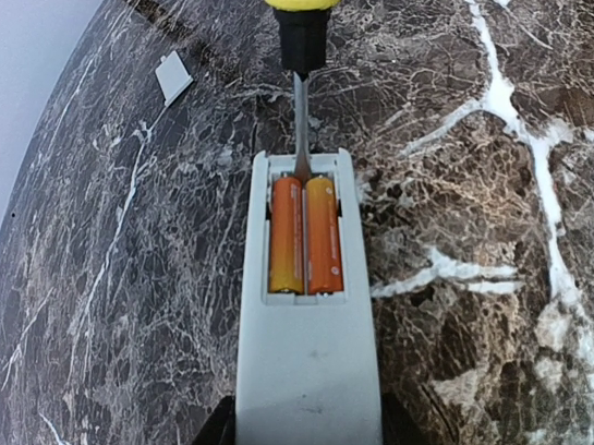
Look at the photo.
For the log: distance between the spot at pixel (581, 22) and the spot at pixel (376, 167)? Give it in meters.

0.112 m

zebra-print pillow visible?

no

Which one is farther, camera-wise: the spot at pixel (82, 255) or the spot at pixel (405, 175)?

the spot at pixel (82, 255)

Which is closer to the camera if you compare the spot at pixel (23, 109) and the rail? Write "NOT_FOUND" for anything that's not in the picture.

NOT_FOUND

At which pixel can you see the remote control, and how far away, in meters? Write "NOT_FOUND" for anything that's not in the picture.

(308, 375), 0.085 m

